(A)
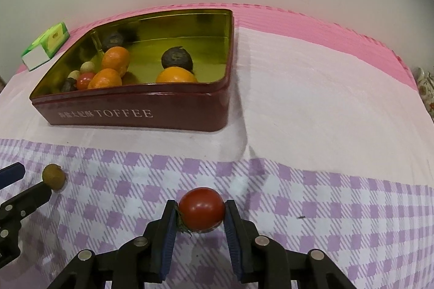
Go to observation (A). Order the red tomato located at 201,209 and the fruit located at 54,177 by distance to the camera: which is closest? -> red tomato
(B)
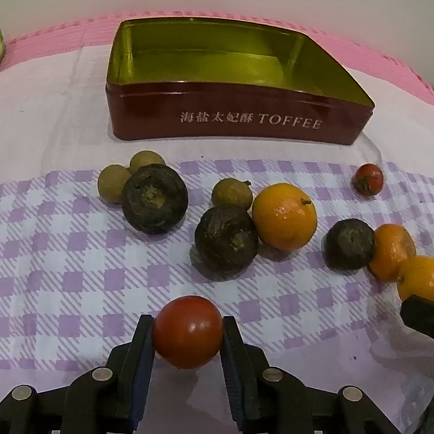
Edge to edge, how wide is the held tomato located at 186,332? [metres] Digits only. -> 0.028
